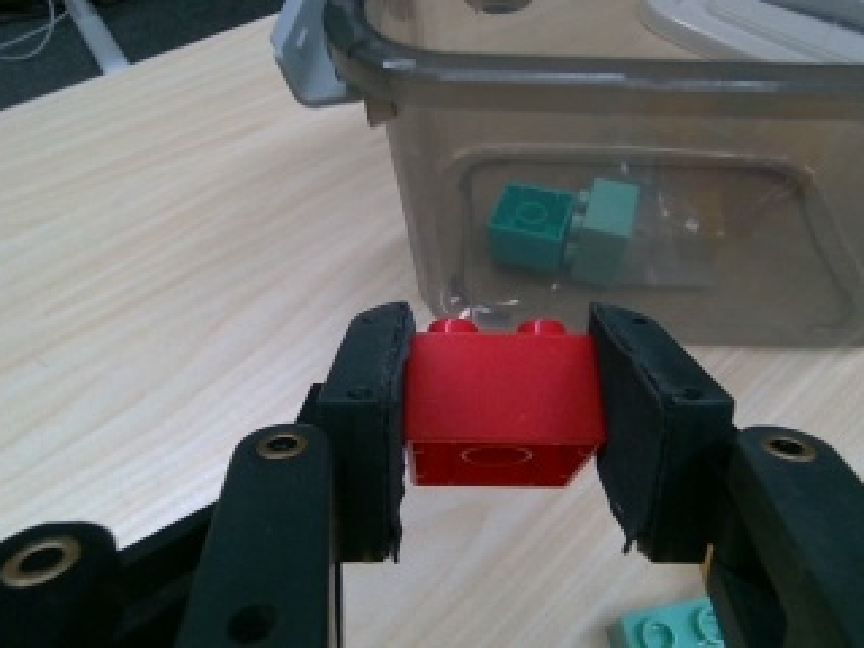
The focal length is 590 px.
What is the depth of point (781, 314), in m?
0.220
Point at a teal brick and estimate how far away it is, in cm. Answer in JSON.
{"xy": [530, 222], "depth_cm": 18.3}
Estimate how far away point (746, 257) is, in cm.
19.2
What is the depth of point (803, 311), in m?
0.217
